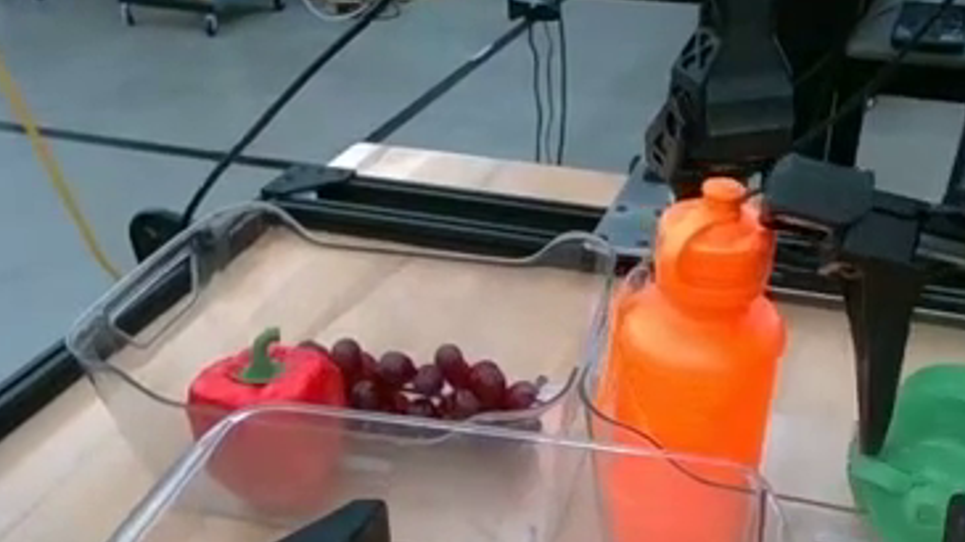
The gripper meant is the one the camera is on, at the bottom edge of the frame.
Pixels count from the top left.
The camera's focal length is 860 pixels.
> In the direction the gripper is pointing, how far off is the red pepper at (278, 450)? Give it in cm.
27.0
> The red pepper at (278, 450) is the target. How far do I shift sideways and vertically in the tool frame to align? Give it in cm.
15.7 to the left / 11.6 down
